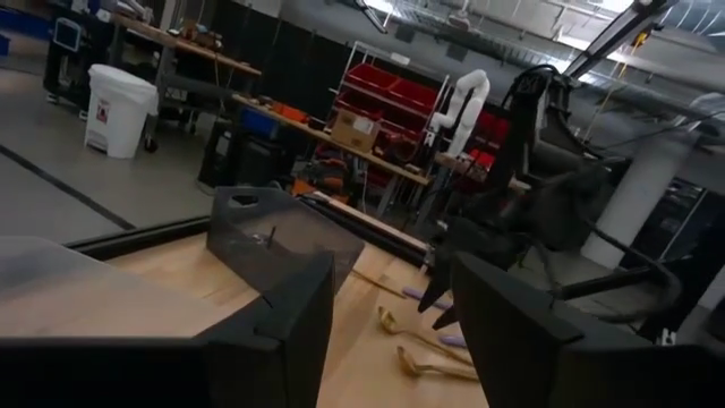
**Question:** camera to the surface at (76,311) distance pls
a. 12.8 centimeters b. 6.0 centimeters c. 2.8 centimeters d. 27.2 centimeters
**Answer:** d. 27.2 centimeters

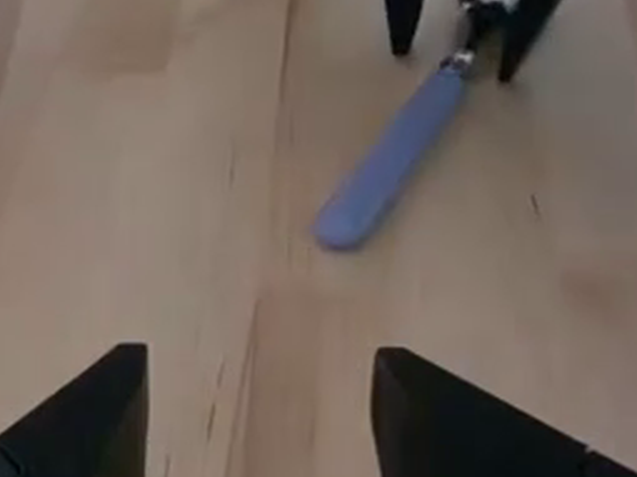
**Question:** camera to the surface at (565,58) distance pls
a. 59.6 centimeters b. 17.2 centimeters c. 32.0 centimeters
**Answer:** c. 32.0 centimeters

